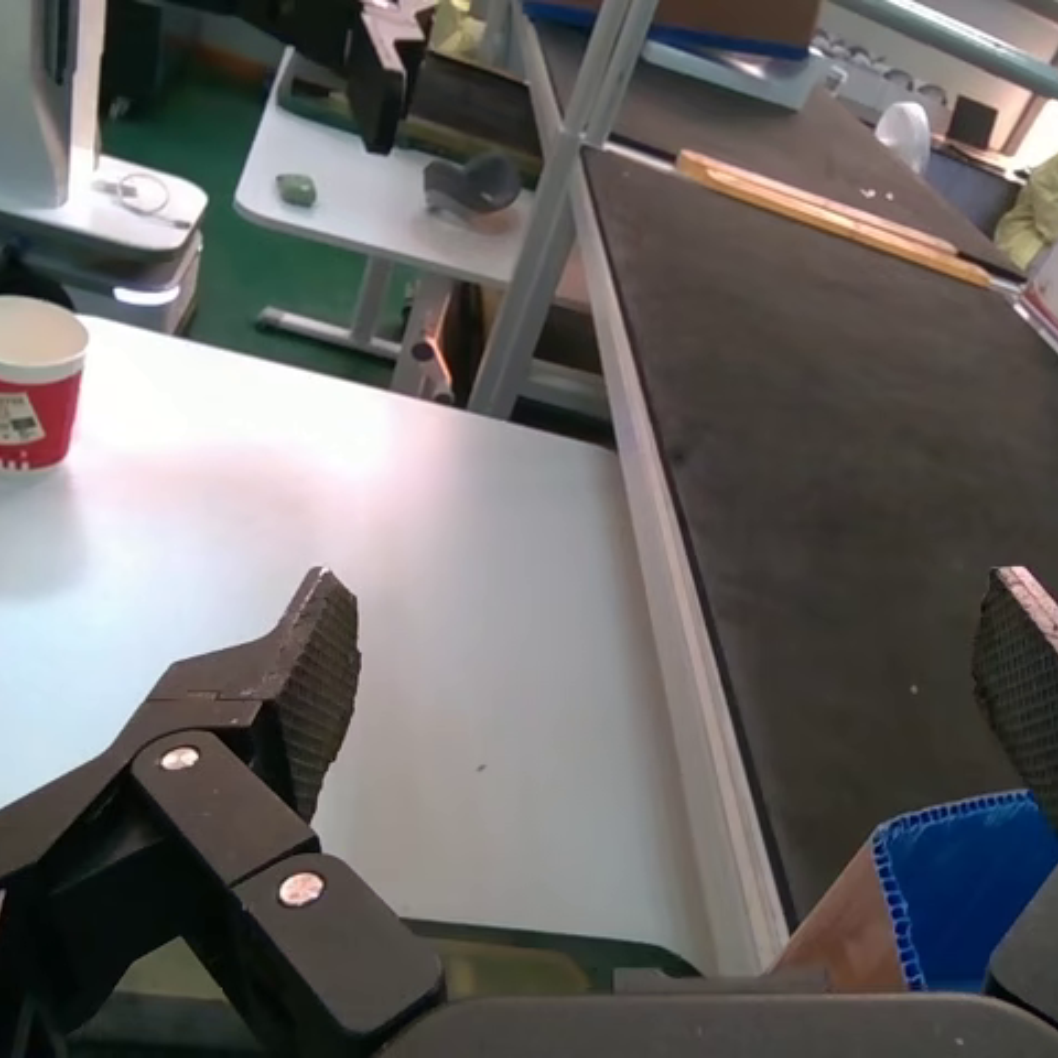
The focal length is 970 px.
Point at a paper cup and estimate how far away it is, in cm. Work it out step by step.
Pixel: (18, 336)
Edges: (17, 298), (17, 470)
Size in pixels = 470 - 298 = 172 px
Real size ≈ 12.6 cm
Depth = focal length · real size / size in pixels = 970 · 12.6 / 172 = 71.1 cm
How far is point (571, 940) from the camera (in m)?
0.518
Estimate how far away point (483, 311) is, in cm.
159.8
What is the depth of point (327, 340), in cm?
276.7
